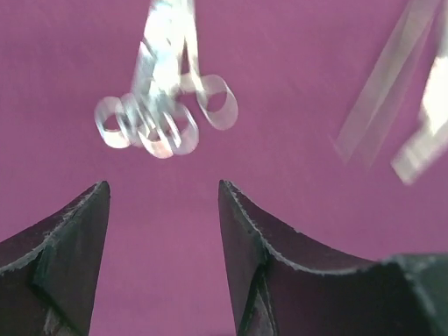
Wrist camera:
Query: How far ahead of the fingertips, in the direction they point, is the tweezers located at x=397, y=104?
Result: about 88 millimeters
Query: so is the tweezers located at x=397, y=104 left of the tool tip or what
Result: nope
